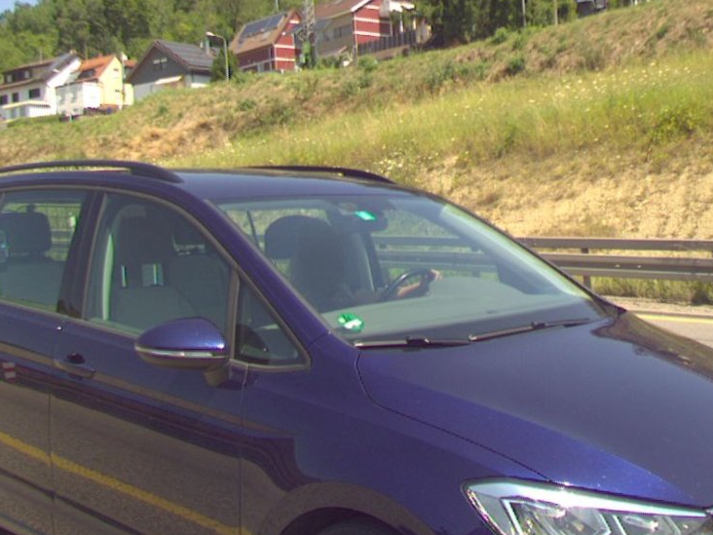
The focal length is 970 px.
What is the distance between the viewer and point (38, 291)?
4.69 meters

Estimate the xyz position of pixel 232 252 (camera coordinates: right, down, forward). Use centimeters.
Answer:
(-65, -8, 514)

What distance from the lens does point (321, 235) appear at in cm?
465

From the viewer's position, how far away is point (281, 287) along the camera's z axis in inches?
187

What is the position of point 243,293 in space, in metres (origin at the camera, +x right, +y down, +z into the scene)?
(-0.56, 0.12, 4.92)

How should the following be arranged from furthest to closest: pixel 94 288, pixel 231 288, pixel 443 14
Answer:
pixel 443 14
pixel 94 288
pixel 231 288

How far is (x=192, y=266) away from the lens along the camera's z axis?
4.81 metres

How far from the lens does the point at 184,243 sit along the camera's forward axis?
16.0 ft

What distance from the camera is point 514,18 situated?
64.1 metres

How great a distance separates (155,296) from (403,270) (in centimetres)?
211

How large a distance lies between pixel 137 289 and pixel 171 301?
23 cm

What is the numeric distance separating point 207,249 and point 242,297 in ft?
1.04

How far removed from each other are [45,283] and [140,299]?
1.20 m

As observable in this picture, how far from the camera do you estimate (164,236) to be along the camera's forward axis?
494 cm

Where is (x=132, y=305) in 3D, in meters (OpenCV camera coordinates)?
(-1.31, 0.21, 5.81)

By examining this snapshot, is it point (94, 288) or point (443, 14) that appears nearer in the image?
point (94, 288)

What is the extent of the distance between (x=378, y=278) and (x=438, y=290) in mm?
351

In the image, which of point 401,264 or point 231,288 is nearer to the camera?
point 401,264

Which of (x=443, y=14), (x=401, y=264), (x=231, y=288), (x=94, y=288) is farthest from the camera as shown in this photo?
(x=443, y=14)

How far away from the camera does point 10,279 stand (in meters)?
4.64

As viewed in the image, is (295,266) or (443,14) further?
(443,14)

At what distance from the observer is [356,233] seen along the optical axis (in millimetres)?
4605

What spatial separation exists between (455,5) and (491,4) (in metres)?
2.57
